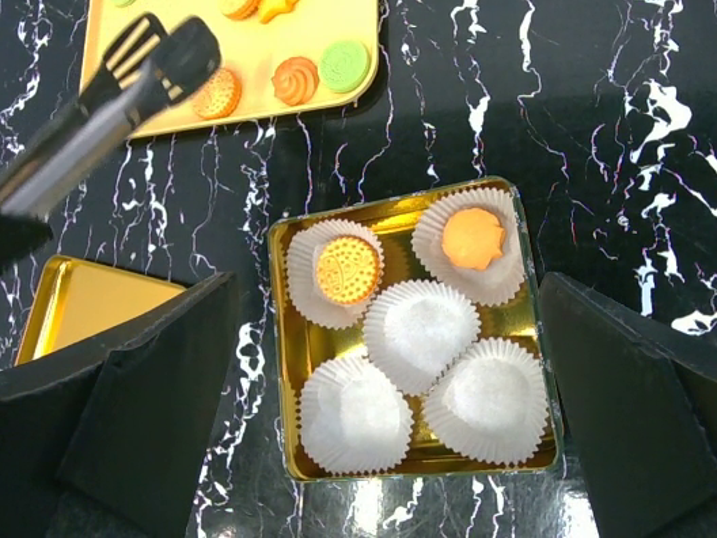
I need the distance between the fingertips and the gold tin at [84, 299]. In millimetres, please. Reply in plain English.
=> I estimate 434 millimetres.
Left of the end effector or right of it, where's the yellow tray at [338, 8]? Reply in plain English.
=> It's left for the yellow tray at [338, 8].
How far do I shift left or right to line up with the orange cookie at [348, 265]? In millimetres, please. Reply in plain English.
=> 30 millimetres to the left or so.
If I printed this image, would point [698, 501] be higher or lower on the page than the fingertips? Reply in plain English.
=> In the image, point [698, 501] appears lower than the fingertips.
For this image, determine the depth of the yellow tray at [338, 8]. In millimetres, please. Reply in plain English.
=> Close to 442 millimetres.
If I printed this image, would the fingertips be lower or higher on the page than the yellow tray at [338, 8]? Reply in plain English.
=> The fingertips are lower in the image.
